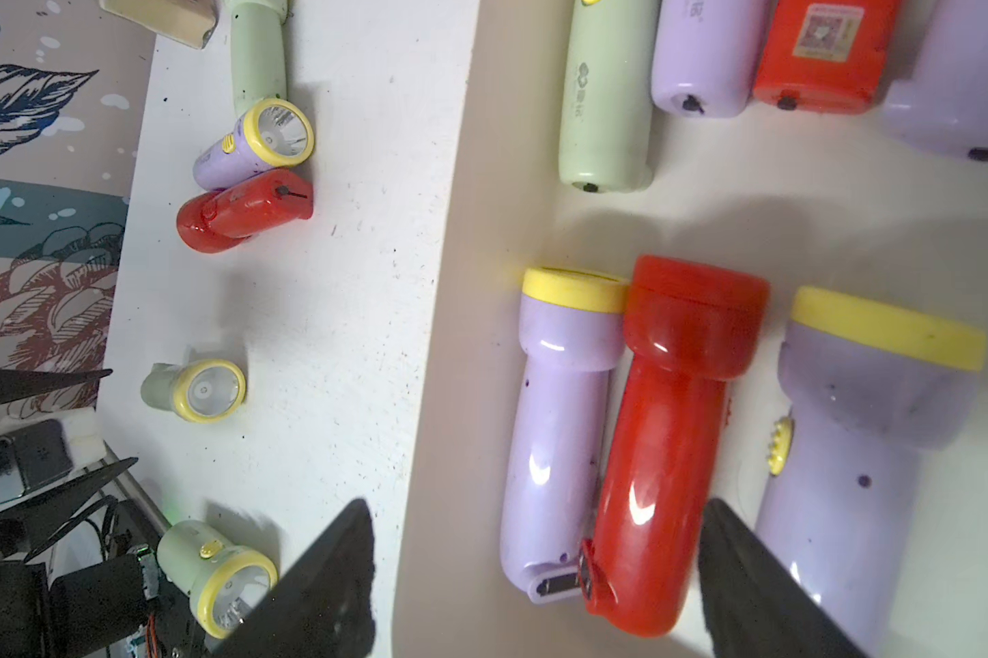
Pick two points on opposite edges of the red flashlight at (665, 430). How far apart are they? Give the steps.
Real span ≈ 11.7 cm
Endpoints: (619, 628), (705, 265)
Apparent span = √((705 − 619)² + (628 − 265)²) = 373 px
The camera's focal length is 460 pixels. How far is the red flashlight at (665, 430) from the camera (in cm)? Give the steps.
Distance from the camera = focal length × real span ÷ apparent span = 460 × 11.7 ÷ 373 = 14.4 cm
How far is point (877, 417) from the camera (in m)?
0.118
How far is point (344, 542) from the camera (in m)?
0.081
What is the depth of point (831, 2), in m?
0.141
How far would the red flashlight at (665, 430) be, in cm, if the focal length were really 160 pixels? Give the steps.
Distance from the camera = focal length × real span ÷ apparent span = 160 × 11.7 ÷ 373 = 5.0 cm
